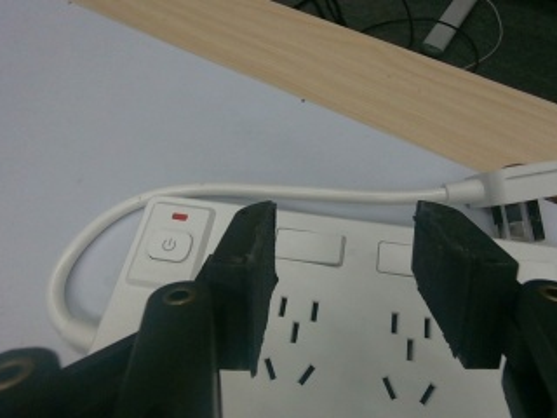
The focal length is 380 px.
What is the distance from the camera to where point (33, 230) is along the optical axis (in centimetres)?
20.4

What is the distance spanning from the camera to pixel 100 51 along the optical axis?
0.267m

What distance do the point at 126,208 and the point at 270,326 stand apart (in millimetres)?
102

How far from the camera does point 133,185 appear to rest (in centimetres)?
21.3

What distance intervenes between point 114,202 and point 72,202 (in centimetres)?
2.2

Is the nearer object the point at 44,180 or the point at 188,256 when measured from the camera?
the point at 188,256

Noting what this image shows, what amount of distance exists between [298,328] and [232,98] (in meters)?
0.152

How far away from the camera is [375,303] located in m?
0.146

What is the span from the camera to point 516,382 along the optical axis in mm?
64

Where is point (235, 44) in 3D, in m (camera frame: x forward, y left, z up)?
(0.292, 0.032, 0.126)

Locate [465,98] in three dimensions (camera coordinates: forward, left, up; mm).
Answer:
(253, -131, 77)

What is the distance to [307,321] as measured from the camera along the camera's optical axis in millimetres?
146

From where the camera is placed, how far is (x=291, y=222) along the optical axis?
166 millimetres

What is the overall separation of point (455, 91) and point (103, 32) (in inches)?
9.90

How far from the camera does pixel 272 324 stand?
147mm

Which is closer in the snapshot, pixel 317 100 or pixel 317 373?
pixel 317 373

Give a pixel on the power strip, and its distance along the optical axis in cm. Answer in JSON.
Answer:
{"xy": [362, 331], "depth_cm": 14.2}
